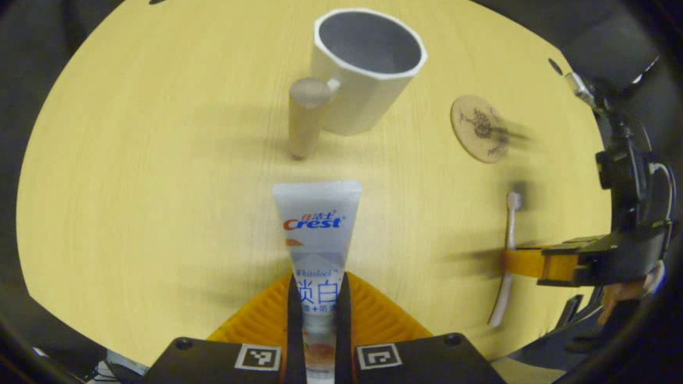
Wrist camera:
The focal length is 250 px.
Depth reading at the point at (x=388, y=310)? In inches, please. Round it.
=> 4
How far off is the point at (x=332, y=267) from whoever took this picture? In inches, please. Round it.
=> 5
So how far is the point at (x=388, y=310) from the point at (x=270, y=316)? In inches, please. Round it.
=> 2
The point at (x=356, y=284): less than 4 inches from camera? (Y/N)
=> N
The point at (x=270, y=316) — depth? In inches, please. Round it.
=> 4
